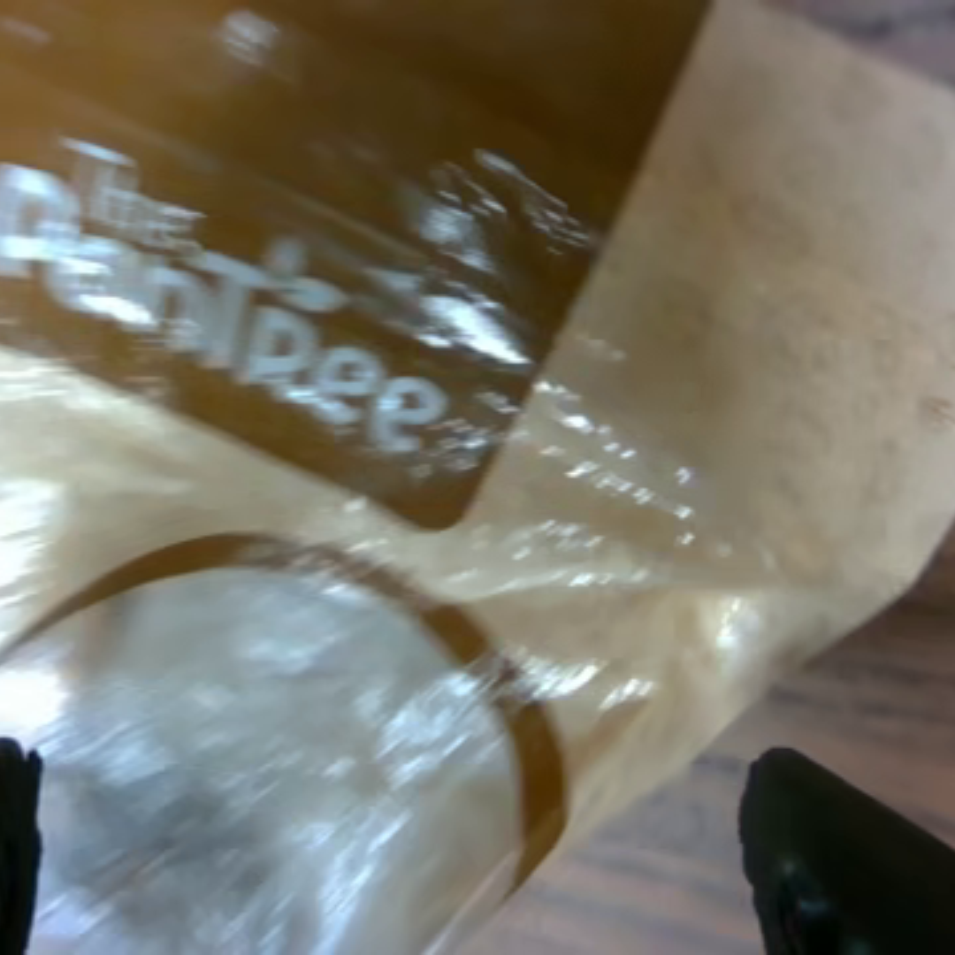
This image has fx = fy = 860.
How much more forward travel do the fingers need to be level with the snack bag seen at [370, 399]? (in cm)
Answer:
approximately 2.4 cm
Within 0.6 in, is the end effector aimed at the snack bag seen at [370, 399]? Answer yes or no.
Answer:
no
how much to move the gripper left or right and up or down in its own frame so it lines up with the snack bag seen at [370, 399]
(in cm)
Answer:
left 0.5 cm, then up 3.7 cm
